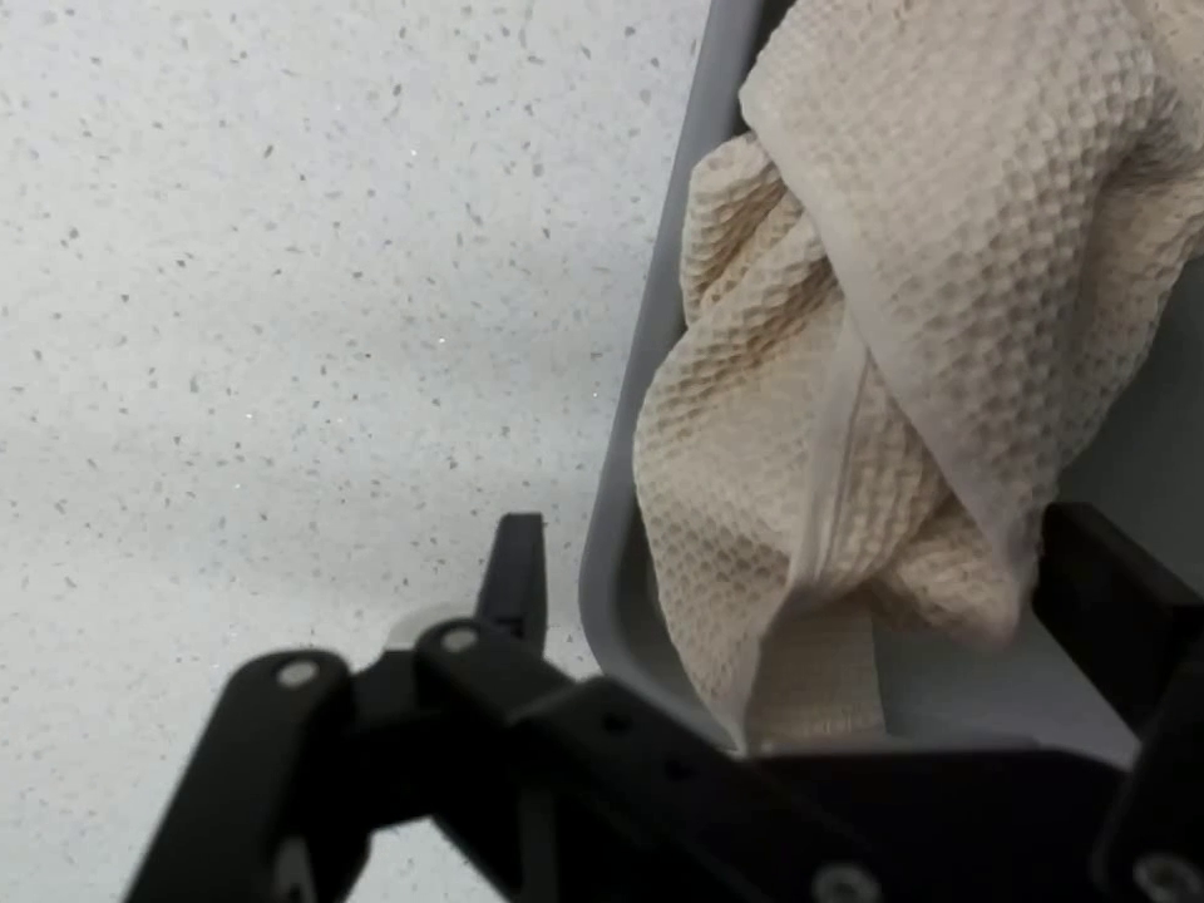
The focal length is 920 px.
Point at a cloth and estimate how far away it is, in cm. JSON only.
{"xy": [962, 251], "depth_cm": 16.7}
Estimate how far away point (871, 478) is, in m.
0.170
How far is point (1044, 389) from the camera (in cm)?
16.7
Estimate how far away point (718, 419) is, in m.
0.208
